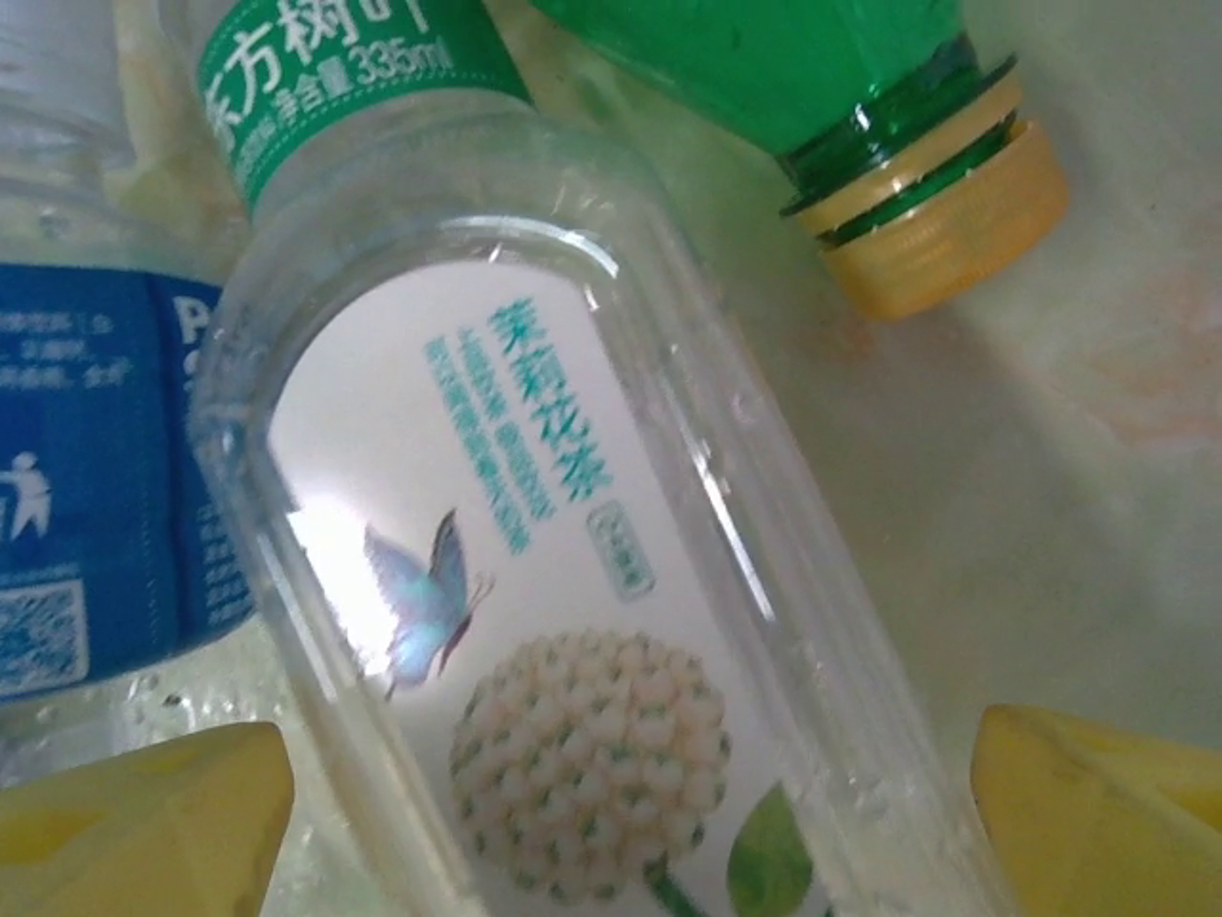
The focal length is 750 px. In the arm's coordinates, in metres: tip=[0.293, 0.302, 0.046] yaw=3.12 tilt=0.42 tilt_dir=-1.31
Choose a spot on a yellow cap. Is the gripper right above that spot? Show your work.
Yellow cap: pixel (902, 268)
Where the gripper would land: (630, 751)
Error right in the picture ≈ 0.034 m
Error up in the picture ≈ 0.059 m
Picture right, in the arm's axes = (cos(yaw), sin(yaw)) = (cos(3.12), sin(3.12)) = (-1.000, 0.022)
Picture up, in the arm's axes = (-sin(yaw), cos(yaw)) = (-0.022, -1.000)
Move = error right × picture right + error up × picture up = 0.034 × (-1.000, 0.022) + 0.059 × (-0.022, -1.000) = (-0.035, -0.058) m
Target = tip + move = (0.293, 0.302) + (-0.035, -0.058) = (0.258, 0.244) m
Length of the move = √((-0.035)² + (-0.058)²) = 0.068 m
Lined up (within 0.02 m)? 0.068 ≥ 0.02, so no
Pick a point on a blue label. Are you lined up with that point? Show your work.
Blue label: pixel (121, 577)
Where the gripper would land: (630, 751)
Error right in the picture ≈ -0.051 m
Error up in the picture ≈ 0.026 m
Picture right, in the arm's axes = (cos(yaw), sin(yaw)) = (cos(3.12), sin(3.12)) = (-1.000, 0.022)
Picture up, in the arm's axes = (-sin(yaw), cos(yaw)) = (-0.022, -1.000)
Move = error right × picture right + error up × picture up = -0.051 × (-1.000, 0.022) + 0.026 × (-0.022, -1.000) = (0.050, -0.027) m
Target = tip + move = (0.293, 0.302) + (0.050, -0.027) = (0.343, 0.275) m
Length of the move = √(0.050² + (-0.027)²) = 0.057 m
Lined up (within 0.02 m)? 0.057 ≥ 0.02, so no
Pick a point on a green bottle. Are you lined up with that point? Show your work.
Green bottle: pixel (927, 186)
Where the gripper would land: (630, 751)
Error right in the picture ≈ 0.036 m
Error up in the picture ≈ 0.068 m
Picture right, in the arm's axes = (cos(yaw), sin(yaw)) = (cos(3.12), sin(3.12)) = (-1.000, 0.022)
Picture up, in the arm's axes = (-sin(yaw), cos(yaw)) = (-0.022, -1.000)
Move = error right × picture right + error up × picture up = 0.036 × (-1.000, 0.022) + 0.068 × (-0.022, -1.000) = (-0.037, -0.067) m
Target = tip + move = (0.293, 0.302) + (-0.037, -0.067) = (0.256, 0.235) m
Length of the move = √((-0.037)² + (-0.067)²) = 0.077 m
Lined up (within 0.02 m)? 0.077 ≥ 0.02, so no
